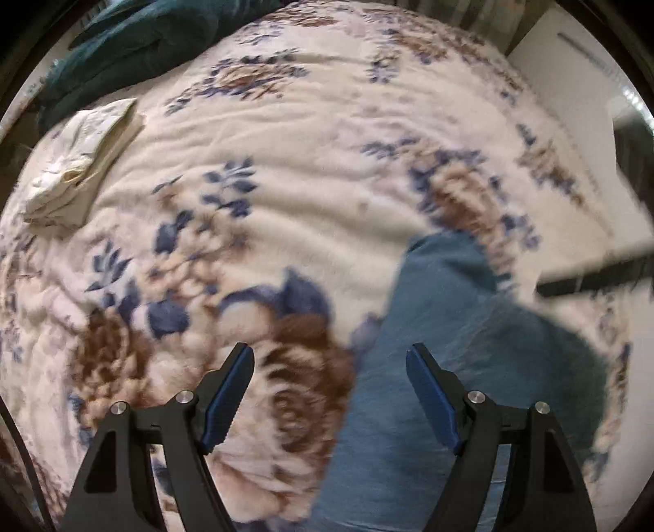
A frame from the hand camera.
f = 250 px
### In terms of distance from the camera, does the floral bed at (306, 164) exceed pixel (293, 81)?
Nope

